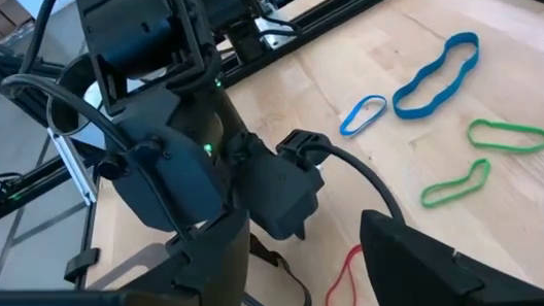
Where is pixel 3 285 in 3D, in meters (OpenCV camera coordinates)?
(-1.506, 0.746, 1.831)

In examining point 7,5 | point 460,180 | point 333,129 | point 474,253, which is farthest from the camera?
point 7,5

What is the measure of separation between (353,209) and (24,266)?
2.209 m

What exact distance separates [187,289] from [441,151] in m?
0.362

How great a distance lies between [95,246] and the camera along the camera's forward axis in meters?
0.495

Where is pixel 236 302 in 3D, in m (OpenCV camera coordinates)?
(-0.009, 0.039, 0.085)

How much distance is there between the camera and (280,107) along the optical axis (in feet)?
1.720

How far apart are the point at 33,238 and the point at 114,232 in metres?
1.975

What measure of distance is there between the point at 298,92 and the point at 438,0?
26.4 cm

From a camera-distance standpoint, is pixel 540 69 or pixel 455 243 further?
pixel 540 69

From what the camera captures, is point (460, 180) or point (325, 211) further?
point (325, 211)

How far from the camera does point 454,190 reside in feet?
1.076

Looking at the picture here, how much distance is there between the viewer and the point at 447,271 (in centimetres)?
6.5

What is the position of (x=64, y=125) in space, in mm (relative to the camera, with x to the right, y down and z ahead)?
(-259, -35, 416)

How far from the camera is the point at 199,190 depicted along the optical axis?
190 mm

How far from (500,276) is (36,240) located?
8.070 feet

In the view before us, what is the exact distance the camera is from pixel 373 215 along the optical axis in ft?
0.326

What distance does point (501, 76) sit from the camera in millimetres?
391

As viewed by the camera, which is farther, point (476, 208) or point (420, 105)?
point (420, 105)

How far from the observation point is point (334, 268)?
328 millimetres

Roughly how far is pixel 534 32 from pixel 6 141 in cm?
382.5

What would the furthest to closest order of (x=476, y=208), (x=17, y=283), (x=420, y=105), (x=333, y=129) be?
(x=17, y=283), (x=333, y=129), (x=420, y=105), (x=476, y=208)

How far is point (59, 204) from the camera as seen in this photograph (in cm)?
213.4
